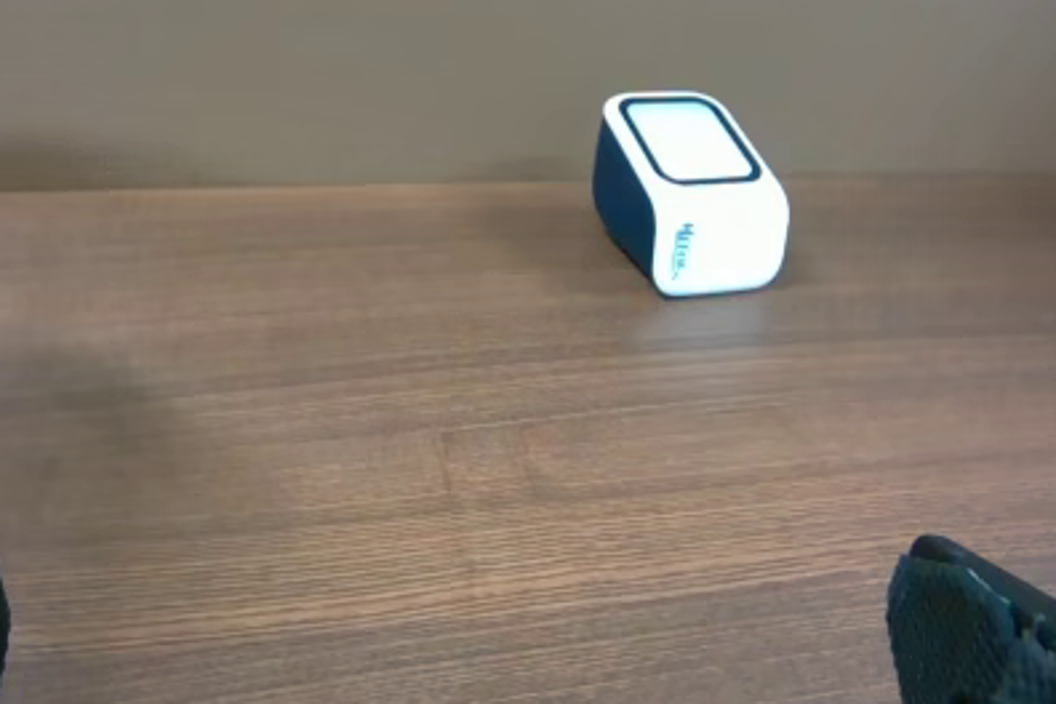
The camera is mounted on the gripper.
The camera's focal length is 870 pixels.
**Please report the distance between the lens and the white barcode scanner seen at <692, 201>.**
48.8 centimetres

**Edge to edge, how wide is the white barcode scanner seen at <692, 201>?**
11.3 centimetres

